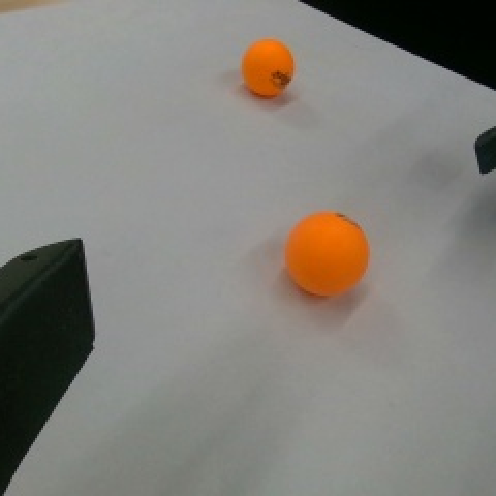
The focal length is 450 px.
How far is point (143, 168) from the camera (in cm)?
26.3
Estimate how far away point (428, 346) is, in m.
0.217
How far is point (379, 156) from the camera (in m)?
0.321
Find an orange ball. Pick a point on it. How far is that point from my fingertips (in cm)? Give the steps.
Where the fingertips would meet: pixel (304, 256), depth ≈ 11.2 cm
Orange ball: pixel (327, 244), depth ≈ 20.0 cm
Forward = object depth - fingertip depth = 20.0 - 11.2 = 8.8 cm
Right of the fingertips ≈ 1.8 cm
Down from the fingertips ≈ -0.3 cm
Total distance = √(forward² + right² + down²) = √(8.8² + 1.8² + (-0.3)²) = 9.0 cm
